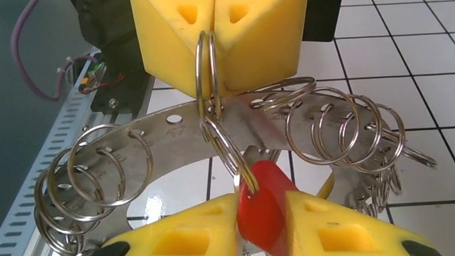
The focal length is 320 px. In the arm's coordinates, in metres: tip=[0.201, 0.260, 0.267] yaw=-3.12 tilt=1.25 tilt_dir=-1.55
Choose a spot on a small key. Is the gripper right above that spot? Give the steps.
Small key: at (265, 206)
Spot straight below the gripper: (265, 209)
Gap right in the picture ≈ 0.000 m
Gap up in the picture ≈ -0.003 m
Picture right, in the arm's axes = (cos(yaw), sin(yaw)) = (cos(-3.12), sin(-3.12)) = (-1.000, -0.022)
Picture up, in the arm's axes = (-sin(yaw), cos(yaw)) = (0.022, -1.000)
Move = gap right * picture right + gap up * picture up = 0.000 * (-1.000, -0.022) + (-0.003) * (0.022, -1.000) = (0.000, 0.003) m
New position = tip + move = (0.201, 0.260) + (0.000, 0.003) = (0.201, 0.263) m
Distance to move = sqrt(0.000^2 + 0.003^2) = 0.003 m
Lined up (within 0.02 m)? 0.003 < 0.02, so yes
